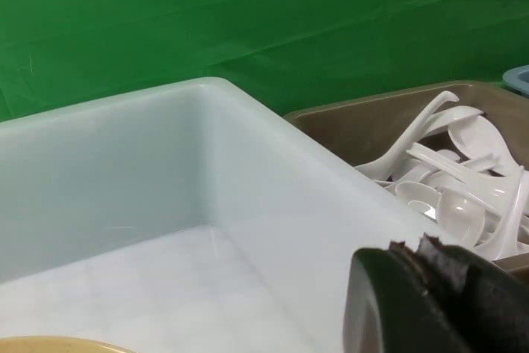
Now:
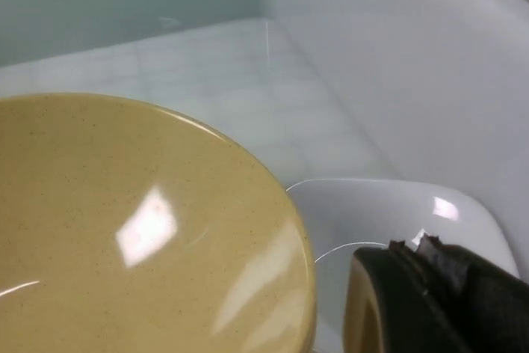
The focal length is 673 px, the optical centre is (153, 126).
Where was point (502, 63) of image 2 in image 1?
hidden
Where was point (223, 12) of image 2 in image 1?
[169, 223]
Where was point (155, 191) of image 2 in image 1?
out of view
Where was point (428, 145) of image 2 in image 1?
out of view
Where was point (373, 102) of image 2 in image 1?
[317, 311]
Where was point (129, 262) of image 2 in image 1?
out of view
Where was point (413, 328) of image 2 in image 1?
on the gripper
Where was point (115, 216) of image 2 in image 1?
out of view
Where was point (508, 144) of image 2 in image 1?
out of view
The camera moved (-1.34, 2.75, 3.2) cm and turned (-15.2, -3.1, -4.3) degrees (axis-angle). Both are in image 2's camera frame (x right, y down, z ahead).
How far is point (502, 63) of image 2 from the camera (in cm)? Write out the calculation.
In image 1: hidden, so can't triangulate
Depth by eye ≈ 33.7 cm
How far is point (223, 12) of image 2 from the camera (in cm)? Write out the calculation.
In image 1: (169, 223)
Lens distortion: small
Without the rotation = (169, 223) rotated by (15.2, 3.1, 4.3) degrees = (205, 46)
Disparity in y = 46 − 12 = 34 px
Pixels from centre = 46 − 126 = -80 px
Depth = (focal length × move down − pixels from centre × move ahead) / disparity = (673 × 2.75 − (-80) × 3.2) / 34 = (1850.75 − (-256)) / 34 = 2106.75 / 34 = 62.0 cm
